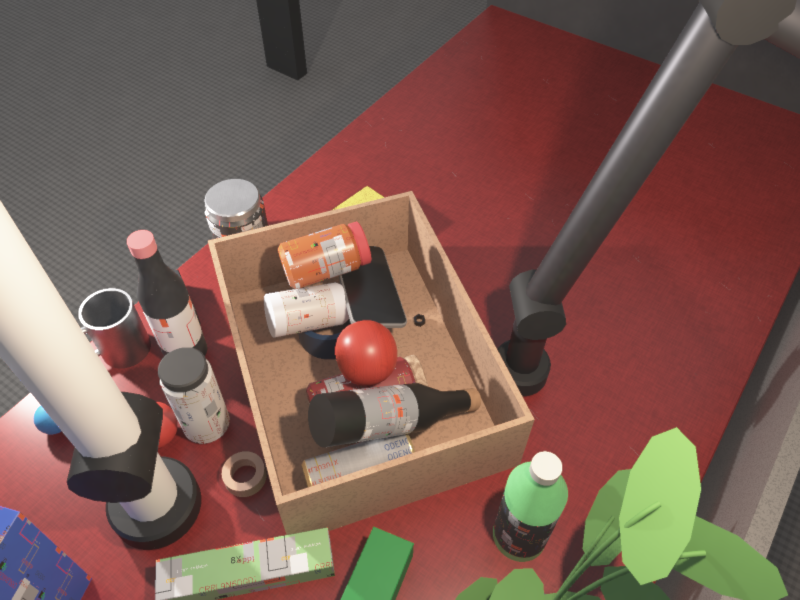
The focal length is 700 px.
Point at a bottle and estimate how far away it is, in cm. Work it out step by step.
Position in the image: (164, 298)
Edge pixels: (140, 304), (185, 287)
Apparent span = √((185 - 140)² + (304 - 287)²) = 48 px
Actual span ≈ 5.7 cm
Distance = focal length × actual span / apparent span = 700 × 5.7 / 48 = 83.1 cm
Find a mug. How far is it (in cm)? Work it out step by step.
Position in the image: (117, 338)
Edge pixels: (96, 293), (131, 365)
Apparent span = √((131 - 96)² + (365 - 293)²) = 80 px
Actual span ≈ 10.9 cm
Distance = focal length × actual span / apparent span = 700 × 10.9 / 80 = 95.4 cm
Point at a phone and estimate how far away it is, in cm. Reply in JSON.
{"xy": [373, 293], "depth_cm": 95.6}
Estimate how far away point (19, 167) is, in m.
2.504
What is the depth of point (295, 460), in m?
0.895
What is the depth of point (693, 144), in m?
1.291
